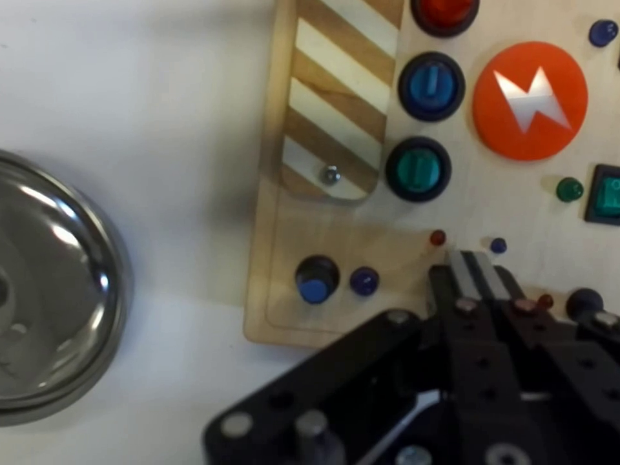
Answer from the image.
Planning a pinch grasp on the red disc near (530,103): how wide is it?
1.5 in

Length of the straight line joining the green knob near (418,168) and the green switch near (611,196)?
2.8 in

